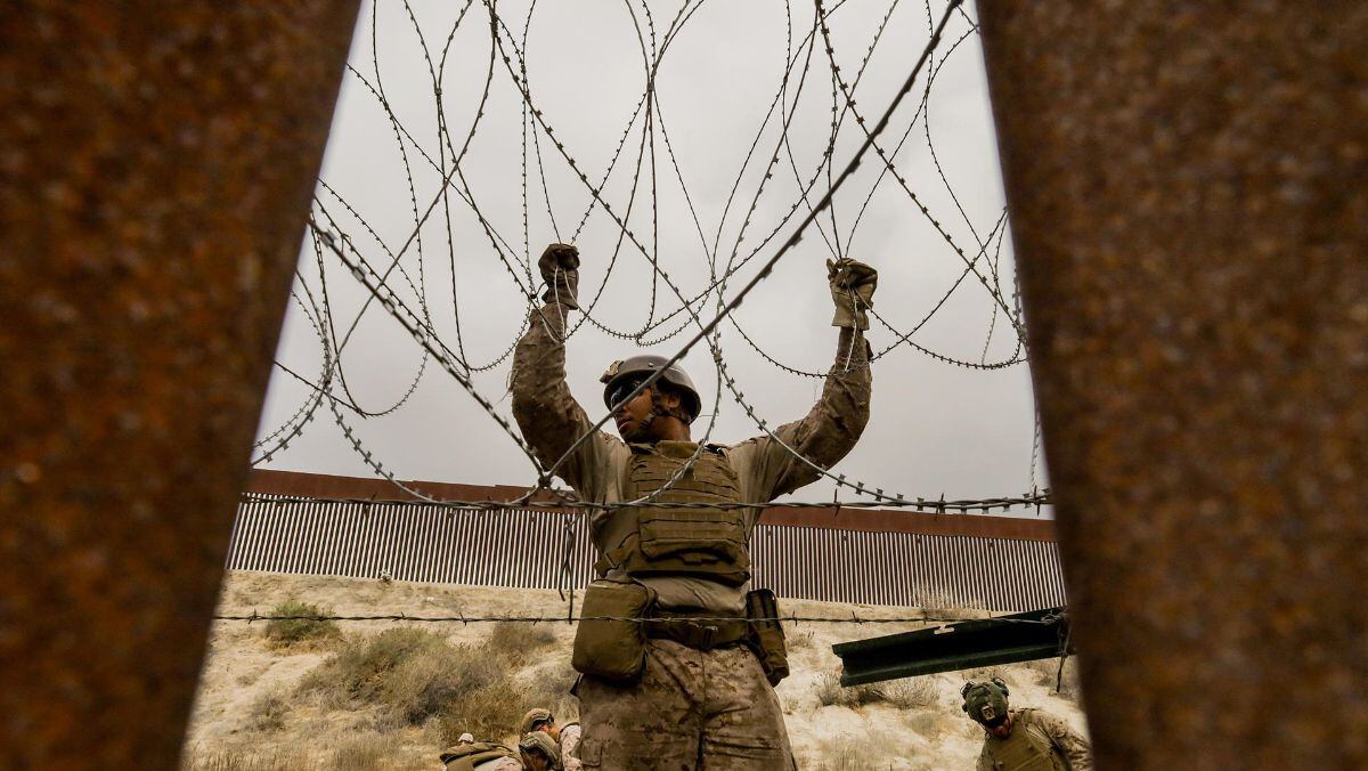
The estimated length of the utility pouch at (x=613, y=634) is 23cm.
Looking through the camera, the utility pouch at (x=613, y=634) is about 219cm away.
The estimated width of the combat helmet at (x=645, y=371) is 21cm.
